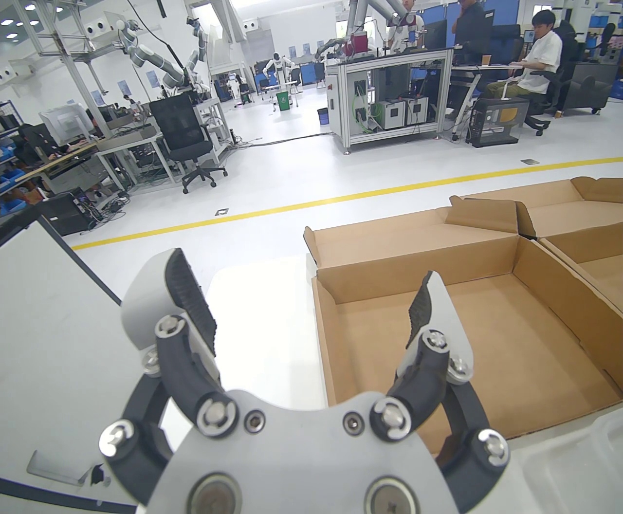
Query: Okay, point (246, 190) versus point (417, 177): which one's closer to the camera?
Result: point (417, 177)
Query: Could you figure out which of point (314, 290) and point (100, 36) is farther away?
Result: point (100, 36)
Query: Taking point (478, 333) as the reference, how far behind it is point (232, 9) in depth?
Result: ~4.33m
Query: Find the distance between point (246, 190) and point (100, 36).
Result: ~3.01m
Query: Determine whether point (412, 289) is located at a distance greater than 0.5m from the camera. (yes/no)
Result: no
